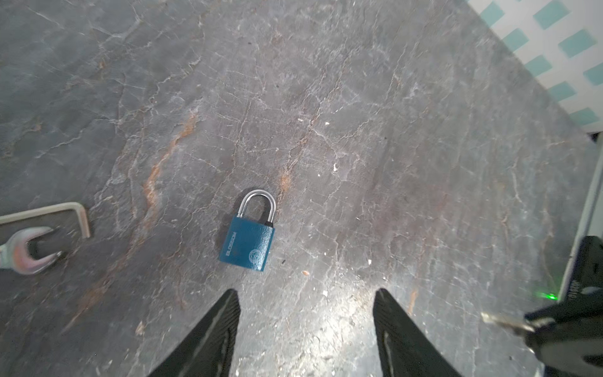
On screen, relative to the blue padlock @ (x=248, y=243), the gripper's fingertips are lower.
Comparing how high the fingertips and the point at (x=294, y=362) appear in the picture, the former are higher.
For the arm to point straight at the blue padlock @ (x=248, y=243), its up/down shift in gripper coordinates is 1.2 inches down.
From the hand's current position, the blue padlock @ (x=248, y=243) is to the left.
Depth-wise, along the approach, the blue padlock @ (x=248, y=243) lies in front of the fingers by 2.8 inches.
